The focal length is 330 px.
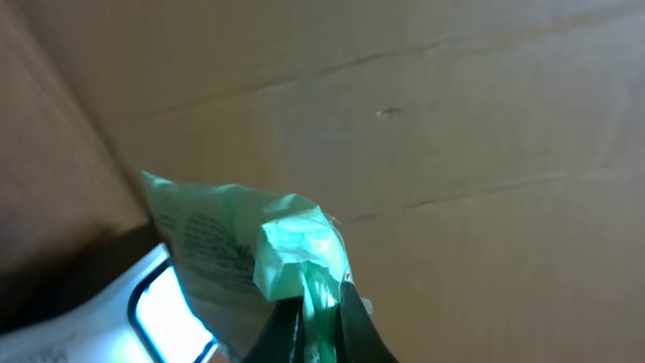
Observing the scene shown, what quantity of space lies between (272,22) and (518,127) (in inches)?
8.50

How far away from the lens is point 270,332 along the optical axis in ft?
0.21

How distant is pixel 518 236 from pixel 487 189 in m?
0.07

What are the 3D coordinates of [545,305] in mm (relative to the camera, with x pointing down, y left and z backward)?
(146, -264, -377)

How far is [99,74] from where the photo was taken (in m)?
0.26

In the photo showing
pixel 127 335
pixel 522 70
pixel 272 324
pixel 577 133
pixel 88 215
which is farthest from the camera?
pixel 577 133

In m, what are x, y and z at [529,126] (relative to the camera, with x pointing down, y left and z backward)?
(-0.045, -0.176, -0.272)

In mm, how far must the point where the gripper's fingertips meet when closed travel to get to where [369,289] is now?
287

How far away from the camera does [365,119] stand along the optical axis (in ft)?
0.88

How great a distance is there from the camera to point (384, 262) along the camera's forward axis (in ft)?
1.12

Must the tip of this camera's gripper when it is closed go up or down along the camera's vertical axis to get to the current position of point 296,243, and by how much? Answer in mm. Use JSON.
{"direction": "up", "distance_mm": 18}

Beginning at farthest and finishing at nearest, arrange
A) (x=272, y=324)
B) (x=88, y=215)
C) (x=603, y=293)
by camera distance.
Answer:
(x=603, y=293) > (x=88, y=215) > (x=272, y=324)

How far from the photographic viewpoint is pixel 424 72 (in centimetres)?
25.1

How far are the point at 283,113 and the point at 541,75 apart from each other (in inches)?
8.05

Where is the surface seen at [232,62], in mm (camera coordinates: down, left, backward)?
(-90, 66, -248)

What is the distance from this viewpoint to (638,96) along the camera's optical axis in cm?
26.0

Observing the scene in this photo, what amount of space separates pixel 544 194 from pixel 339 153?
20.1cm

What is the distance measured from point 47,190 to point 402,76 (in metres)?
0.25

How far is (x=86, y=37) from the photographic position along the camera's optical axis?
244mm

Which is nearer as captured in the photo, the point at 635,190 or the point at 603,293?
the point at 635,190

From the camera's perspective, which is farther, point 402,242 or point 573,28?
point 402,242

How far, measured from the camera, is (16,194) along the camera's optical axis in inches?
7.06

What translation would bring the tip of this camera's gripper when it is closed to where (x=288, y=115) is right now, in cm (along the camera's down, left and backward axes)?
(-8.8, 2.5, -17.3)

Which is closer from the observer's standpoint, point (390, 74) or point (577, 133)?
point (390, 74)

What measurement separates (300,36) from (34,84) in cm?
17.5

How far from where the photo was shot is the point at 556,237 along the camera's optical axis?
0.33 m

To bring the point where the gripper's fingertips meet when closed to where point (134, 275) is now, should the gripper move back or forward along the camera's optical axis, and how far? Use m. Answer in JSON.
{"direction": "forward", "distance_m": 0.070}
